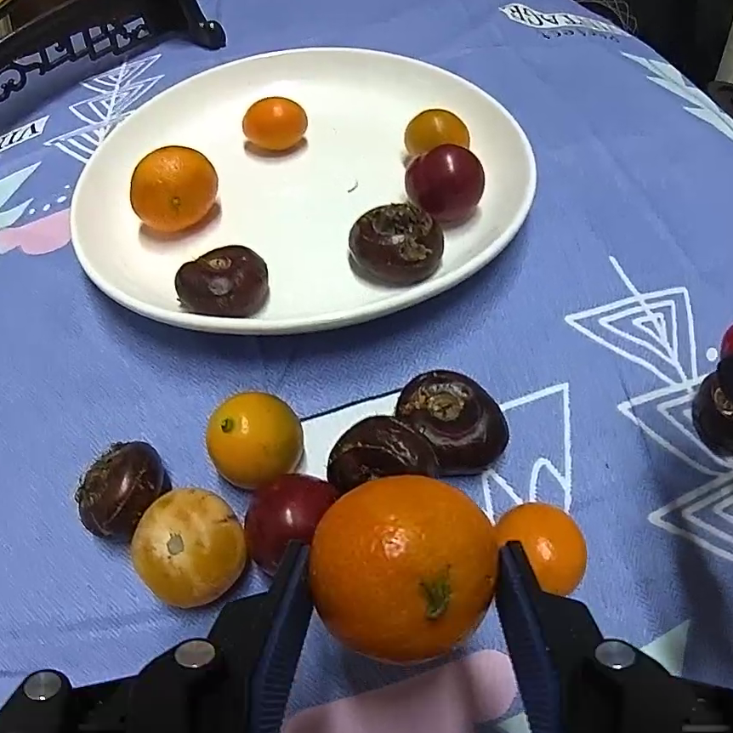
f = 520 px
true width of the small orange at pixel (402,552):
1.6 inches
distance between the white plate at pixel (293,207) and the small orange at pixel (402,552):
8.7 inches
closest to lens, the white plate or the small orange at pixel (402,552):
the small orange
